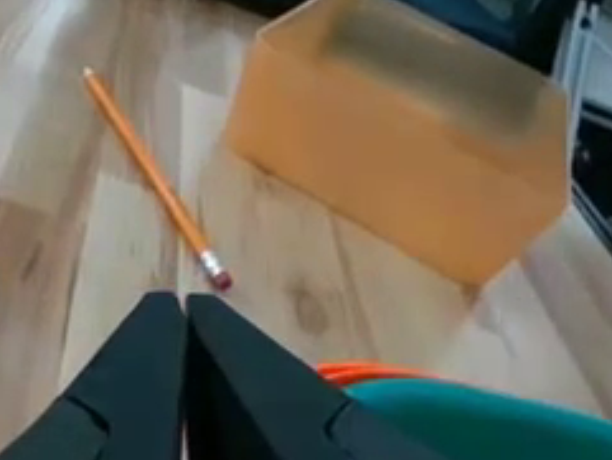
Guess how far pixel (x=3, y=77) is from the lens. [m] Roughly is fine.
Somewhere near 0.42 m.

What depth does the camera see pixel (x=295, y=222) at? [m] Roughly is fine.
Maybe 0.45 m.

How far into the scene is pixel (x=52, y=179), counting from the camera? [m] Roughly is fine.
Estimated at 0.37 m.

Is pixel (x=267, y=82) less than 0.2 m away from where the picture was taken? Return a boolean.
false

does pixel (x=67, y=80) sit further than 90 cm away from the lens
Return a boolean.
false

